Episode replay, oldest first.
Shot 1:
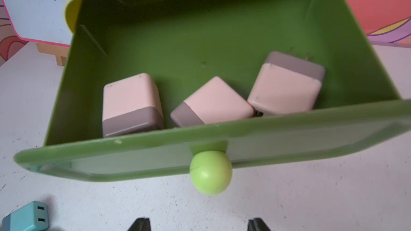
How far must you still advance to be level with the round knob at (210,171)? Approx. 9 mm
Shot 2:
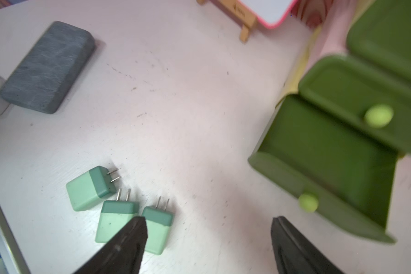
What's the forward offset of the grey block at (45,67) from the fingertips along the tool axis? Approx. 221 mm
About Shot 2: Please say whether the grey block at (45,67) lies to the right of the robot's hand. No
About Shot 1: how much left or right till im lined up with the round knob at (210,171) Right: 3 mm
